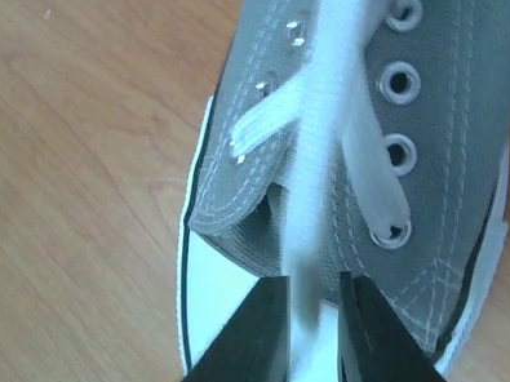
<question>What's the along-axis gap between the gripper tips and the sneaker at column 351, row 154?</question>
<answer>0.7 in</answer>
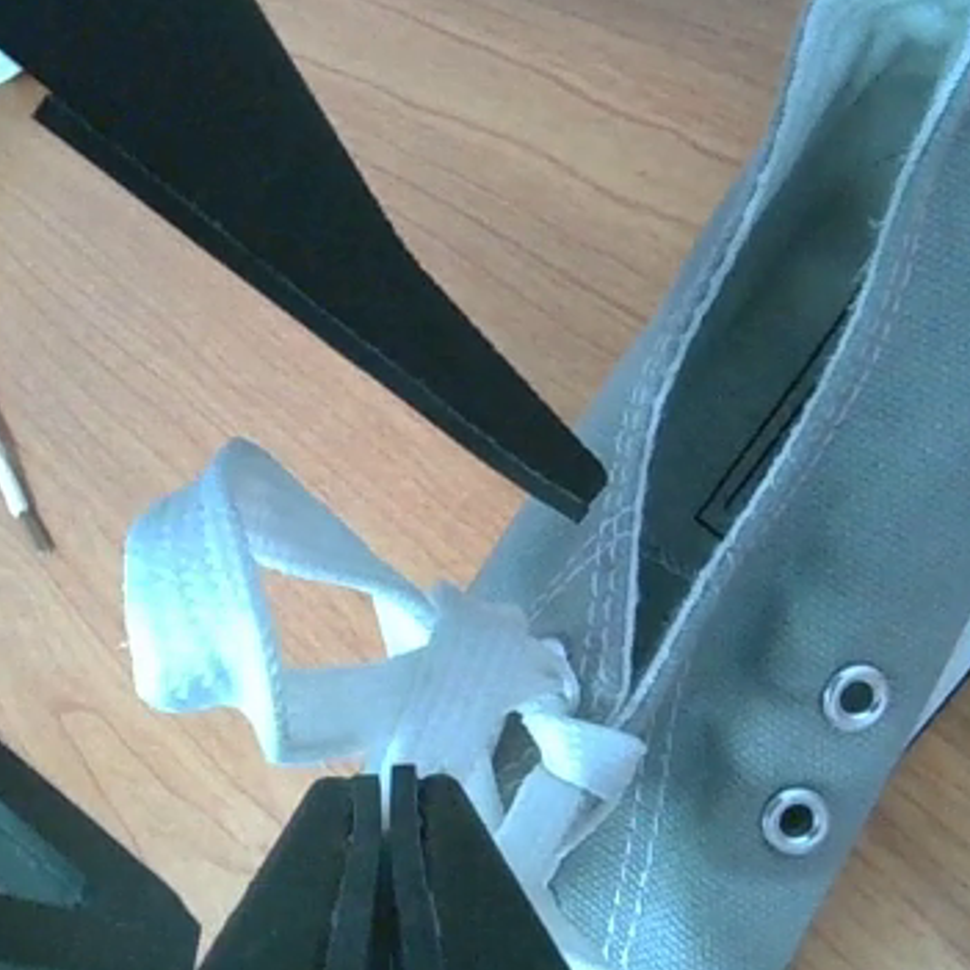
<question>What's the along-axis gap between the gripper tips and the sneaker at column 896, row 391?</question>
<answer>1.9 in</answer>
